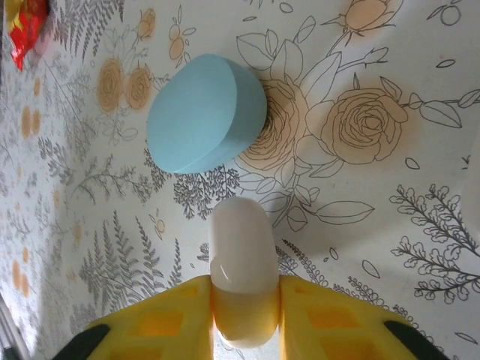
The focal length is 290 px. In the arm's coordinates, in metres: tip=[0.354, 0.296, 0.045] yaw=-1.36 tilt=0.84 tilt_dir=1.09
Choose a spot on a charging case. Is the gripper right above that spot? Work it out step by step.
Charging case: at (241, 255)
Spot straight below the gripper: (245, 291)
Offset right in the picture ~ 0.007 m
Offset up in the picture ~ 0.014 m
Picture right, in the arm's axes = (cos(yaw), sin(yaw)) = (cos(-1.36), sin(-1.36)) = (0.209, -0.978)
Picture up, in the arm's axes = (-sin(yaw), cos(yaw)) = (0.978, 0.209)
Move = offset right * picture right + offset up * picture up = 0.007 * (0.209, -0.978) + 0.014 * (0.978, 0.209) = (0.015, -0.004) m
Goal = tip + move = (0.354, 0.296) + (0.015, -0.004) = (0.369, 0.292) m
Distance to move = sqrt(0.015**2 + (-0.004)**2) = 0.016 m
Lined up (within 0.02 m)? 0.016 < 0.02, so yes
